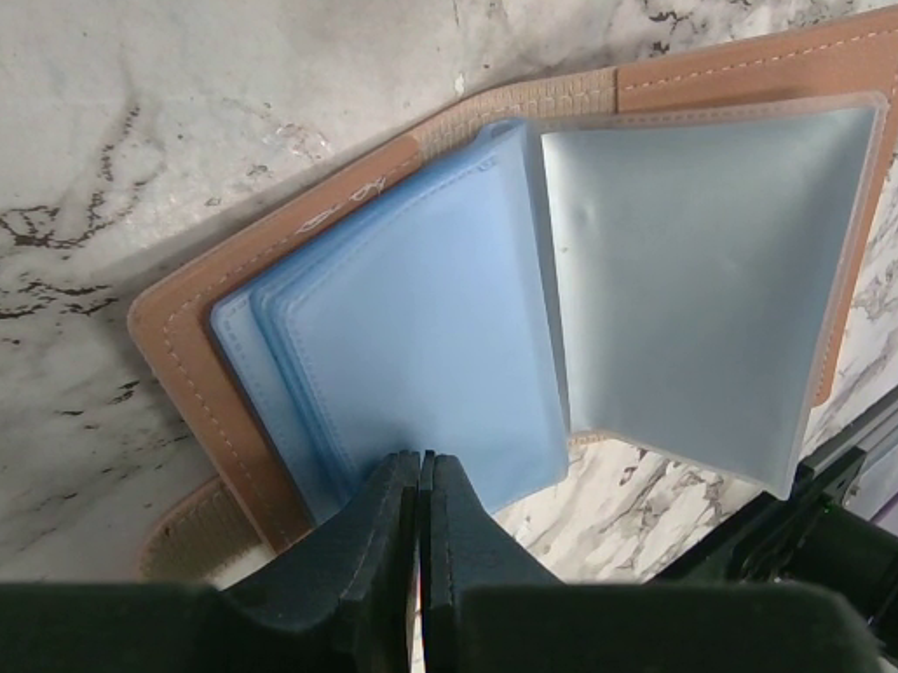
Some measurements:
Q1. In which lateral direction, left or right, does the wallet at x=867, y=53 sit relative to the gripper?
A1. Right, no doubt.

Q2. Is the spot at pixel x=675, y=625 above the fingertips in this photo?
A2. No.

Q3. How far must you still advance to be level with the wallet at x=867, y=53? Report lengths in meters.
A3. Around 0.047 m to go.

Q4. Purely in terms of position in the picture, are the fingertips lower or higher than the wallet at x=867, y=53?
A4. In the picture, the fingertips appear lower than the wallet at x=867, y=53.

